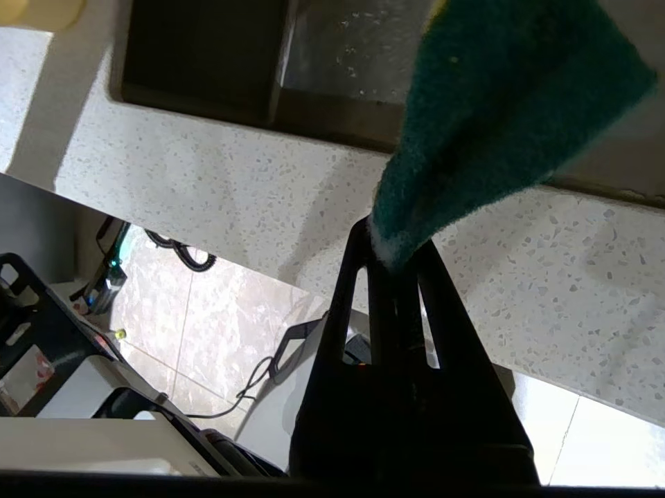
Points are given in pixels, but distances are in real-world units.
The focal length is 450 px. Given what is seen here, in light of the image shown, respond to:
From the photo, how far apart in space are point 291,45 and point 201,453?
1.530 ft

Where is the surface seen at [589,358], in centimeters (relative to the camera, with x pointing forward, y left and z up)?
(22.1, -13.0, -5.6)

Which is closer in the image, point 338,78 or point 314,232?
point 314,232

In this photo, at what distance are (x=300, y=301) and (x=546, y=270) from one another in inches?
44.06

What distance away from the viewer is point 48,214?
171.3 centimetres

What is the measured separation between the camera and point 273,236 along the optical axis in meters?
0.316

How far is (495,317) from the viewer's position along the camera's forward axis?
243 mm

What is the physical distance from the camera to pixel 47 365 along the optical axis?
1.538 feet

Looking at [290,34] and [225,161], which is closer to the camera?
[225,161]

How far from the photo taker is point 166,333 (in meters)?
1.615

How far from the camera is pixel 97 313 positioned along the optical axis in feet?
5.815

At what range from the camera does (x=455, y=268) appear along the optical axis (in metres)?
0.254

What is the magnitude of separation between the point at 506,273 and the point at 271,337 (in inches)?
47.09

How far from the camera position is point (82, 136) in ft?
1.374

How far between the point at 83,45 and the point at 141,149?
131 millimetres

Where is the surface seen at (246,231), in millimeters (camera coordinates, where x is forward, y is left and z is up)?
(328, 63, 13)

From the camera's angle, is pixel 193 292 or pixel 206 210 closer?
pixel 206 210

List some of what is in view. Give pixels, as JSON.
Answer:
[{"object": "sponge", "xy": [503, 117]}]
